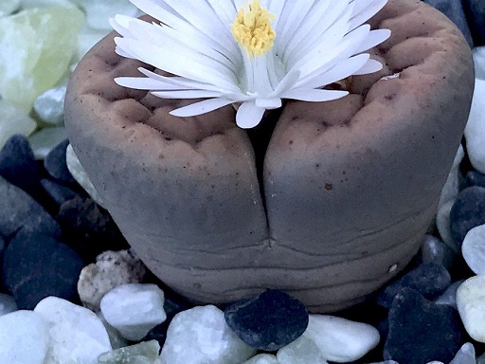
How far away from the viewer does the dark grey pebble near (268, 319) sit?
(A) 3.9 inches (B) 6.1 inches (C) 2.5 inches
(A) 3.9 inches
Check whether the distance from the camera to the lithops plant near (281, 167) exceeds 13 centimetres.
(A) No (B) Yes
(A) No
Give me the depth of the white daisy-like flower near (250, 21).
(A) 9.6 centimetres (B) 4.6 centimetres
(A) 9.6 centimetres
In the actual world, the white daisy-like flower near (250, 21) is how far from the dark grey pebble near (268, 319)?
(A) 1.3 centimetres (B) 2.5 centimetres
(B) 2.5 centimetres
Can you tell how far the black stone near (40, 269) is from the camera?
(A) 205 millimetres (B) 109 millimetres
(B) 109 millimetres
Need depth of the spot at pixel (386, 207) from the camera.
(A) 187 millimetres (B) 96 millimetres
(B) 96 millimetres
